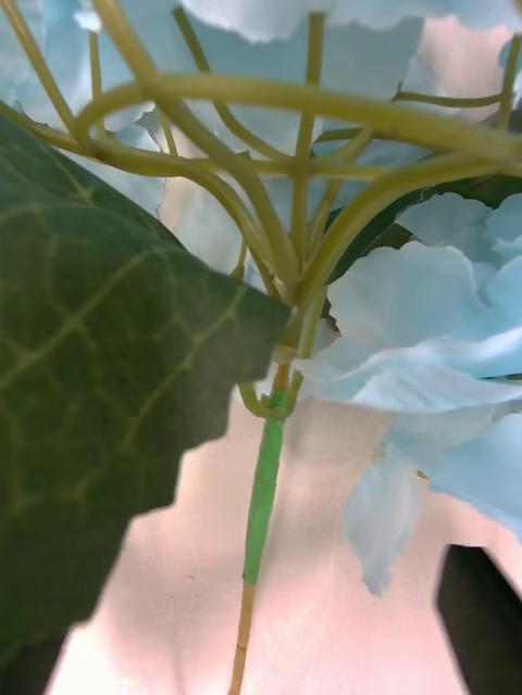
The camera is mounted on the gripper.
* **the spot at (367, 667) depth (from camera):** 142 mm
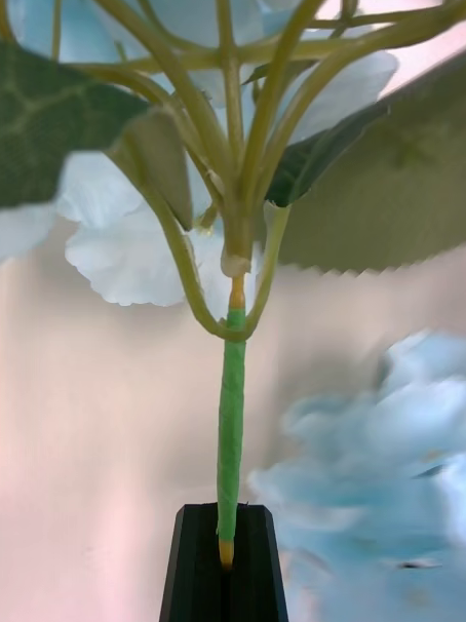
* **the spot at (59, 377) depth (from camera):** 157 mm
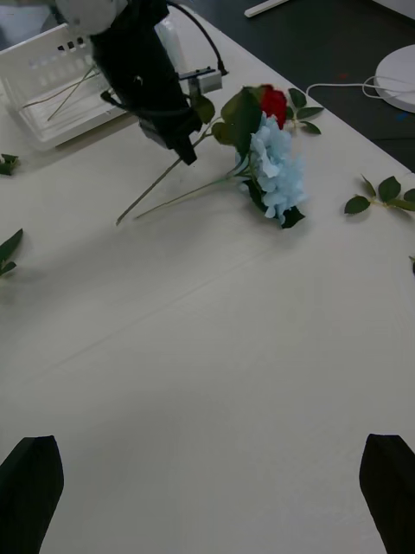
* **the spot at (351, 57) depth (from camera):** 1962 mm
